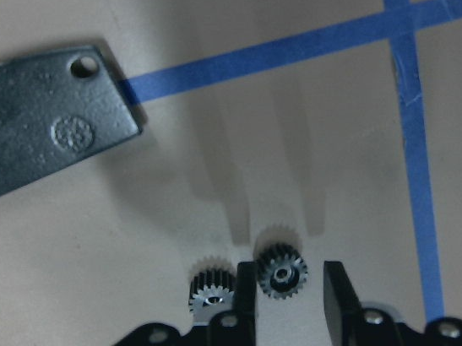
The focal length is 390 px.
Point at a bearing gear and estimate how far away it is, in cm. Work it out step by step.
Location: (283, 270)
Edge pixels: (268, 248), (293, 293)
Apparent size = √((293 - 268)² + (293 - 248)²) = 51 px
Real size ≈ 2.4 cm
Depth = focal length · real size / apparent size = 390 · 2.4 / 51 = 18.4 cm
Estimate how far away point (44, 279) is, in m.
0.17
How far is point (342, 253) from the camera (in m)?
0.18
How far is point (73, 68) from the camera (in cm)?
13.4
